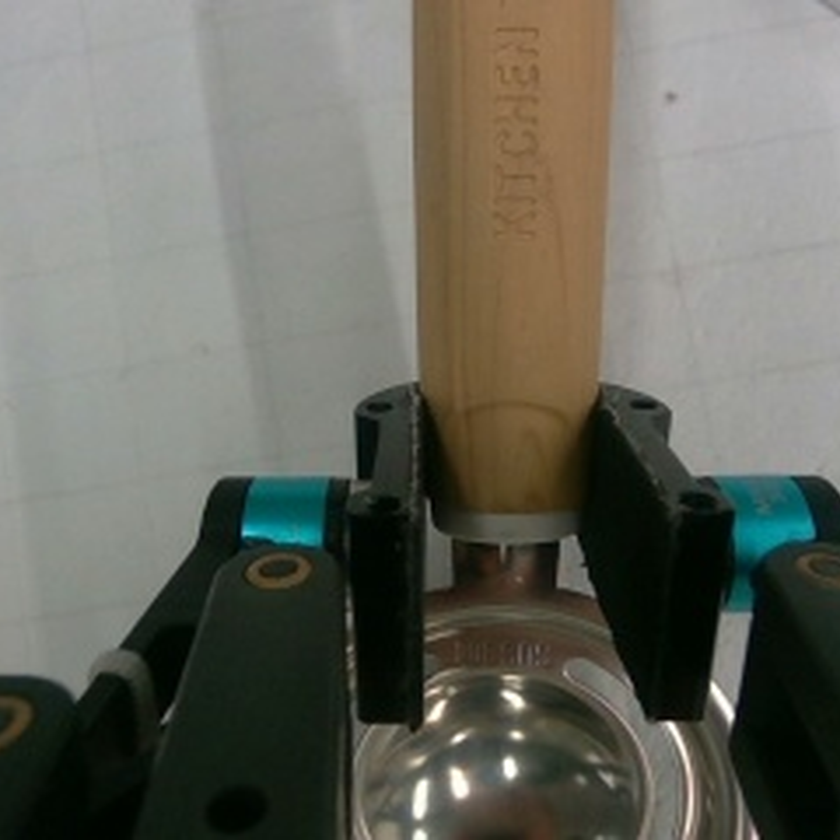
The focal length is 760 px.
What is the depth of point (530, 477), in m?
0.094
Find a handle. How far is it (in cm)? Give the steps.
Pixel: (512, 61)
Opposite edges: (418, 271), (600, 271)
Size in the image = 600 − 418 = 182 px
Physical size ≈ 2.2 cm
Depth = focal length × physical size / size in the image = 760 × 2.2 / 182 = 9.2 cm
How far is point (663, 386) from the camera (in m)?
0.126
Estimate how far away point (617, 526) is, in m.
0.085
